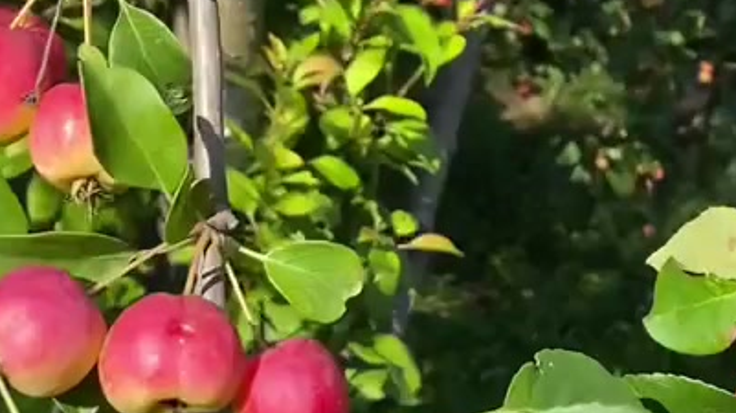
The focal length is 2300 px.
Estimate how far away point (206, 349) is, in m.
0.463
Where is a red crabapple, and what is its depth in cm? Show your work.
Position in the image: (171, 358)
Opposite edges: (100, 369), (241, 347)
Size in the image = √((241 - 100)² + (369 - 347)²) = 143 px
True size ≈ 2.9 cm
Distance from the camera = focal length × true size / size in the image = 2300 × 2.9 / 143 = 46.6 cm
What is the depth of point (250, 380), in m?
0.480
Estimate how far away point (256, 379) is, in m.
0.477
